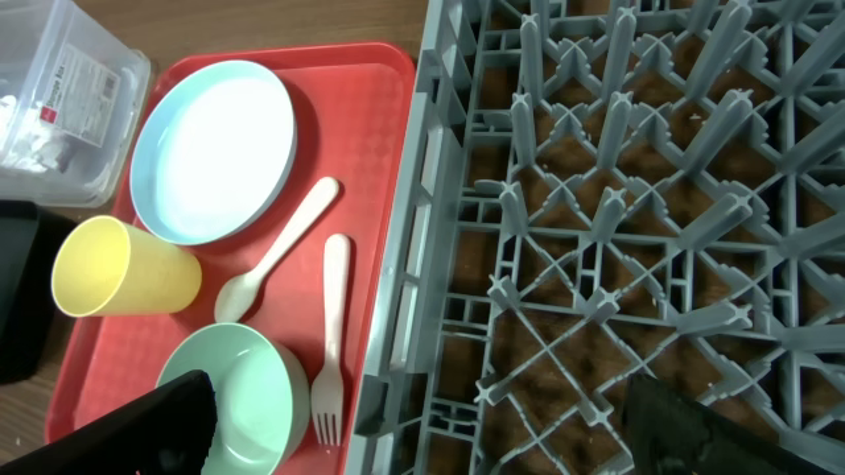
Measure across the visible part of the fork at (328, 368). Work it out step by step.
Actual span ≈ 15.4 cm
Edges: (325, 443), (334, 235)
Span in the image = √((334 - 325)² + (443 - 235)²) = 208 px
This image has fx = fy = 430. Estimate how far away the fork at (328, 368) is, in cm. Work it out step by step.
Distance from the camera = focal length · actual span / span in the image = 430 · 15.4 / 208 = 31.8 cm
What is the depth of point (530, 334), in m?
0.285
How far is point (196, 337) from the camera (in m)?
0.315
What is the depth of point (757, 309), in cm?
24.1
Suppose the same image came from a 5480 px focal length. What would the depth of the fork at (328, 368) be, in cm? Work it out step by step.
Distance from the camera = focal length · actual span / span in the image = 5480 · 15.4 / 208 = 405.7 cm
